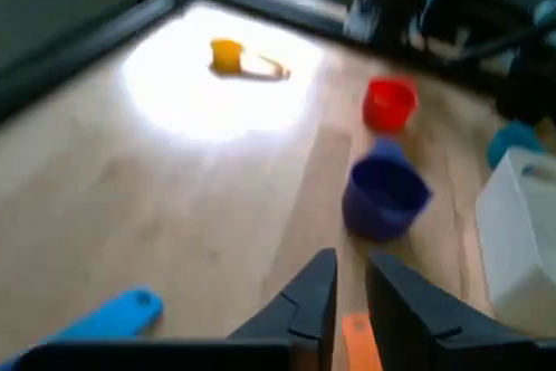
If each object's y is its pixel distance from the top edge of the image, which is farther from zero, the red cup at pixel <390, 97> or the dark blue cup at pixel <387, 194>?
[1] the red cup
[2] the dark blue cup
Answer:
2
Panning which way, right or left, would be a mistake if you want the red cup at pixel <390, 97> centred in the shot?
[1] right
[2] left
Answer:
2
